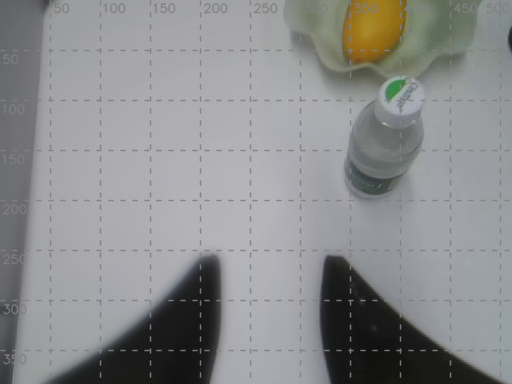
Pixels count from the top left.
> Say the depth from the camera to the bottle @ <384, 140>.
Around 12.8 inches.
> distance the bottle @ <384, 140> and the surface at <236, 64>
Around 9.7 inches.
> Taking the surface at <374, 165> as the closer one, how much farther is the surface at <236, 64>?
Around 6.0 inches.
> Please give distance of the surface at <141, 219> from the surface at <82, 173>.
Around 3.7 inches.
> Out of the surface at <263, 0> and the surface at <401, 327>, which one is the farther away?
The surface at <263, 0>.
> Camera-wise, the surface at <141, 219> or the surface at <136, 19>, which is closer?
The surface at <141, 219>.
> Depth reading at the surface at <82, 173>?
Around 19.3 inches.
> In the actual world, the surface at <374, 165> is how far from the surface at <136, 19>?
Around 14.8 inches.
